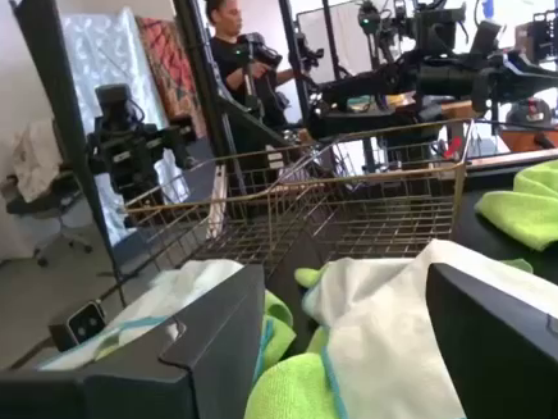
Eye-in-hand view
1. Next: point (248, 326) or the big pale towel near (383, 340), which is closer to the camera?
point (248, 326)
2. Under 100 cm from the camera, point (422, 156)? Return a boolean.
True
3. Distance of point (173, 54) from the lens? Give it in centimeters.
376.4
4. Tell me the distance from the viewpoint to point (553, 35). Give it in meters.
3.345
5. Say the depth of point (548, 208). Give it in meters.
0.494
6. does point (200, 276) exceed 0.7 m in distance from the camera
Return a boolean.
False
